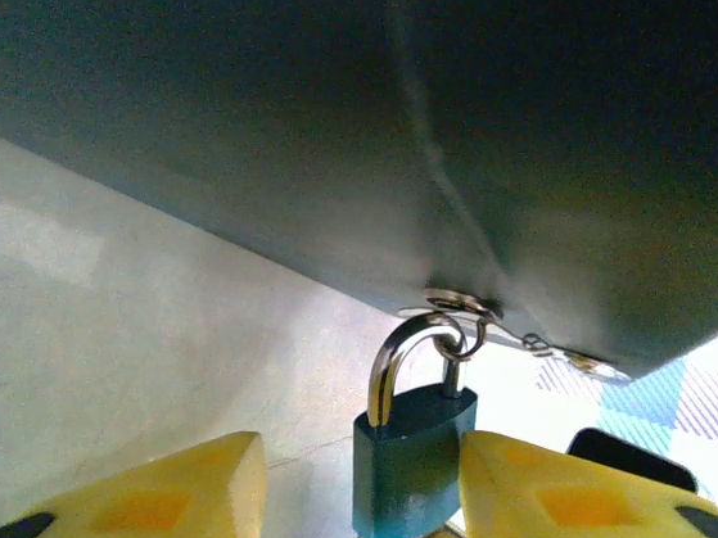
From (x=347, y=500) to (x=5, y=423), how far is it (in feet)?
0.431

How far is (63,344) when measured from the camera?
71 millimetres

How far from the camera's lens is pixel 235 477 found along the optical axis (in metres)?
0.073

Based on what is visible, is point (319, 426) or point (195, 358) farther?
point (319, 426)

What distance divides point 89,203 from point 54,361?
0.90 inches

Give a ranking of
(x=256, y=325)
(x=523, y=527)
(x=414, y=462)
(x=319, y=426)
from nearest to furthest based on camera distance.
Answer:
(x=523, y=527), (x=414, y=462), (x=256, y=325), (x=319, y=426)

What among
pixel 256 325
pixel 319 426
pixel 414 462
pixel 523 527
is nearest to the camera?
pixel 523 527

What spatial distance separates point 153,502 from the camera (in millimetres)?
71

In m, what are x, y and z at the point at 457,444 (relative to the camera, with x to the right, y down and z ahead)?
(0.018, 0.032, 0.092)

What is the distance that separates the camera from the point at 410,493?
0.287 ft

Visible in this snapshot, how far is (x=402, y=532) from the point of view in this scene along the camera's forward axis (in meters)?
0.090

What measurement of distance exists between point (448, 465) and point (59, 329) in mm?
68

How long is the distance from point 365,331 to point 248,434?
7.6cm

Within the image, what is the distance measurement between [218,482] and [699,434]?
723 millimetres

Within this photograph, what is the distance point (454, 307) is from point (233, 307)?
0.044 metres

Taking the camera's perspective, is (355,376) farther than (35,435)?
Yes

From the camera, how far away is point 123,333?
80 mm

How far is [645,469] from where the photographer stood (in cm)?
16.7

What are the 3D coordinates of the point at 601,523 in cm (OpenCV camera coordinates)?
(3.4, 3.5, 7.0)

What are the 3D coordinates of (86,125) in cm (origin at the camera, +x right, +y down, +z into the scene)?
(-2.8, -1.5, 5.2)

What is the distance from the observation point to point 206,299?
0.094 metres

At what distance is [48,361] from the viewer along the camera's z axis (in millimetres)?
70

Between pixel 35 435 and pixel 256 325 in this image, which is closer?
pixel 35 435
